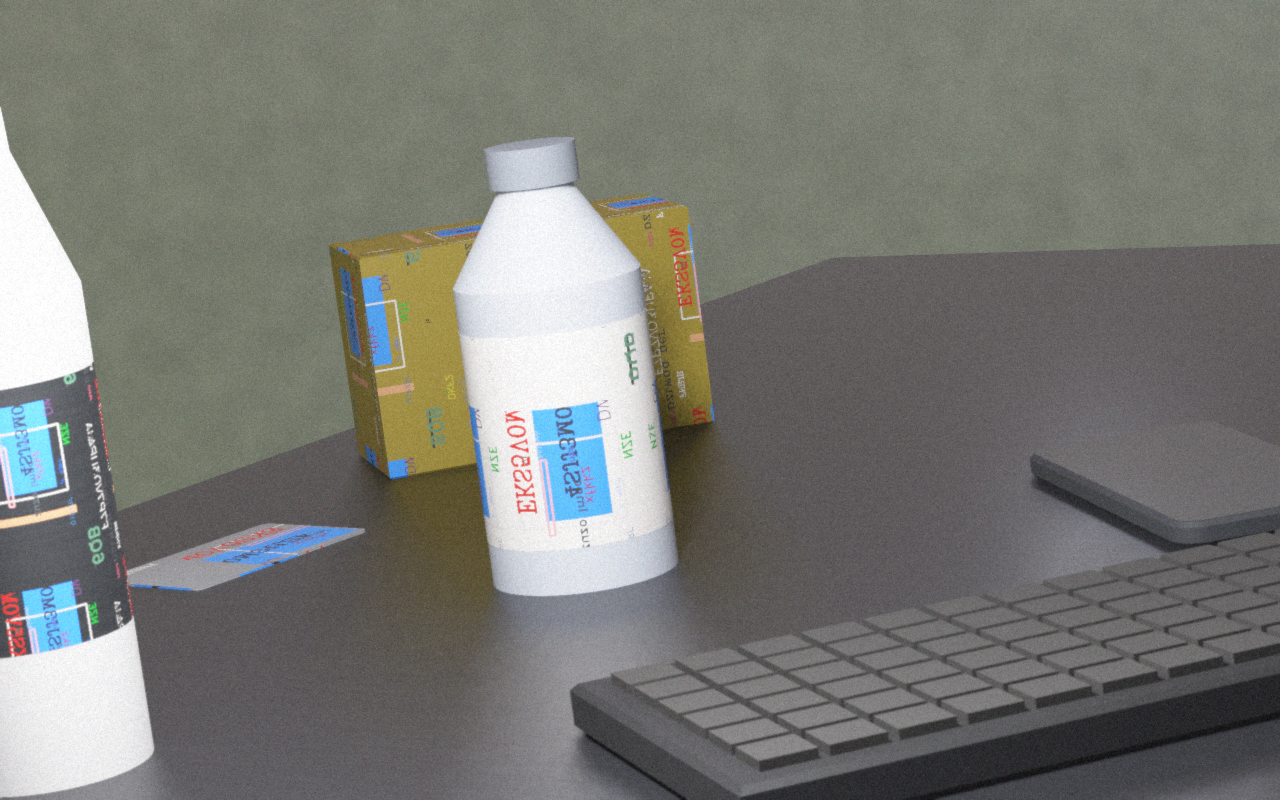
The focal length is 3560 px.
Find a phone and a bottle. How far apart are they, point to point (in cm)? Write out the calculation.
Phone: pixel (1174, 480), depth ≈ 117.3 cm
Bottle: pixel (561, 385), depth ≈ 114.6 cm
Offset across the image ≈ 20.4 cm
Depth offset = 117.3 - 114.6 = 2.7 cm
Distance = √(offset across the image² + depth offset²) = √(20.4² + 2.7²) = 20.6 cm
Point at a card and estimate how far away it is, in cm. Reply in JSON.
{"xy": [235, 556], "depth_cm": 128.1}
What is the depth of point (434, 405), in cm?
139.1
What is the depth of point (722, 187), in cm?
435.0
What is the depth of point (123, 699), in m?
1.01
